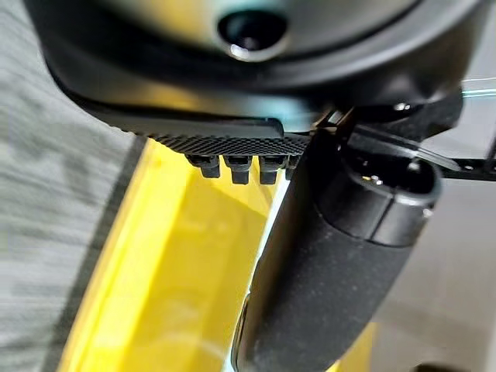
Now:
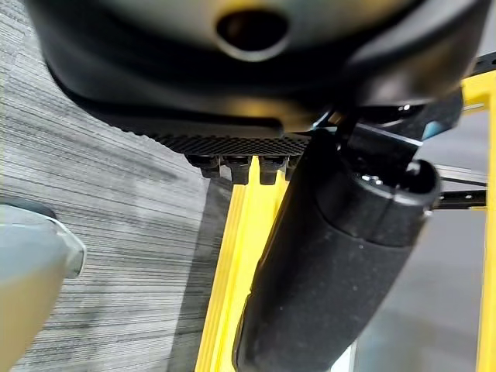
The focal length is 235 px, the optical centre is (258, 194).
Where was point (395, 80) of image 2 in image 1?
on the gripper
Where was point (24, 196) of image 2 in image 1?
out of view
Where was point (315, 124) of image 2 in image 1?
on the gripper
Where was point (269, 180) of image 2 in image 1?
on the gripper
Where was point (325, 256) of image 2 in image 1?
on the gripper
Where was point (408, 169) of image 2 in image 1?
on the gripper
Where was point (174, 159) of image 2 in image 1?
hidden
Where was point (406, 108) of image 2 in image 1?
on the gripper
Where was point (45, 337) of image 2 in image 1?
out of view
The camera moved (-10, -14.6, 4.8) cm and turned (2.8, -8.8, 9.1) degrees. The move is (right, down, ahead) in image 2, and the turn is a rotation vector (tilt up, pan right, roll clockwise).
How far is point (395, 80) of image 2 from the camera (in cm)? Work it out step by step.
Match in image 1: it moves with the camera, so can't triangulate
Depth by eye ≈ 4.9 cm
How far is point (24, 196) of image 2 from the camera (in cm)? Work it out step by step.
Match in image 1: out of view, so can't triangulate
Depth by eye ≈ 41.1 cm
